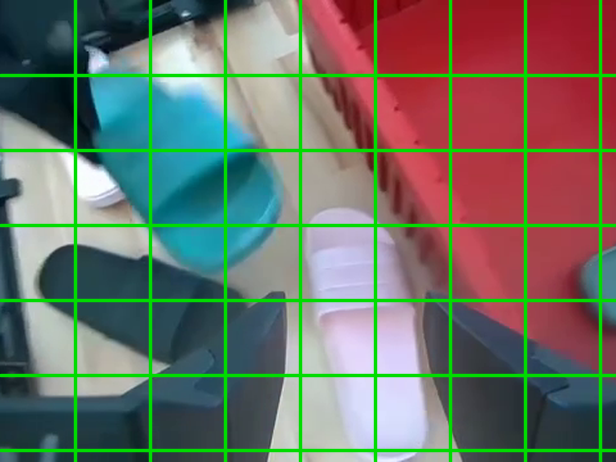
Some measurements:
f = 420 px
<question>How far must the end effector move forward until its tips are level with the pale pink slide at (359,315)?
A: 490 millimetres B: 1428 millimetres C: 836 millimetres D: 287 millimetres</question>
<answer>D</answer>
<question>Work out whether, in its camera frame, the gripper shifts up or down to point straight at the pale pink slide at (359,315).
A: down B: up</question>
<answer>A</answer>
